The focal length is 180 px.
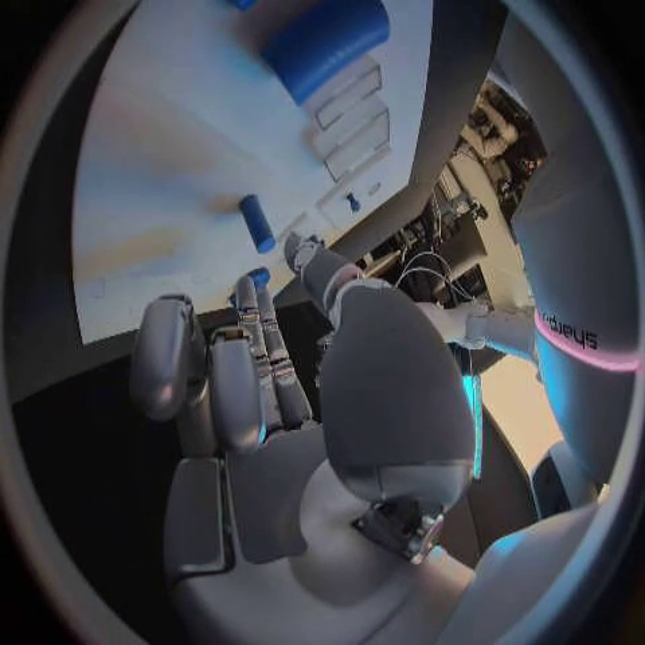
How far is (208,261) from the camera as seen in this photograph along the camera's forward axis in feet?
0.567

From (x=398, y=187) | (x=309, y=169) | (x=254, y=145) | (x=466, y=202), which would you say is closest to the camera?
(x=254, y=145)

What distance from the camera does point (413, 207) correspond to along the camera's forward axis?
0.476 m

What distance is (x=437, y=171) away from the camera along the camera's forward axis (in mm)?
310

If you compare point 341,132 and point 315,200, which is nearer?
point 341,132

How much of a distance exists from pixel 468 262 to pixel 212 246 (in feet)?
5.609

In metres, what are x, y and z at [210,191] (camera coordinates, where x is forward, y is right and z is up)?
(0.107, -0.080, 0.077)

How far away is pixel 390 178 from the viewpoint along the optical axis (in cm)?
24.0

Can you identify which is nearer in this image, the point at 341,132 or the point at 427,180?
the point at 341,132

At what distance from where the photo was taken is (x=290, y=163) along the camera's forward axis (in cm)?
13.2

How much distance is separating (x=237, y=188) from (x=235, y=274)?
0.133m

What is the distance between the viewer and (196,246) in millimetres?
142

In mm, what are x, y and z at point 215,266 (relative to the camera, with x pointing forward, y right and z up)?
(190, -120, 52)

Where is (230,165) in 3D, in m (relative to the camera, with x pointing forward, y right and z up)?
(0.101, -0.062, 0.088)

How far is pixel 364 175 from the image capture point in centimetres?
19.9

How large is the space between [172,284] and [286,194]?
0.145 m

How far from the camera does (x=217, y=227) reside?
142 millimetres

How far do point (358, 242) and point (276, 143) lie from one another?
1.374 feet

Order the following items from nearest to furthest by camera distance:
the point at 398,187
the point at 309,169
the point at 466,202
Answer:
the point at 309,169
the point at 398,187
the point at 466,202

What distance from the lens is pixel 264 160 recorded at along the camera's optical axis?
115 millimetres

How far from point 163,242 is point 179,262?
3.3cm

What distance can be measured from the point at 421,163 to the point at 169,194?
1.194 ft

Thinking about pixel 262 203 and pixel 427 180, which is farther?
pixel 427 180
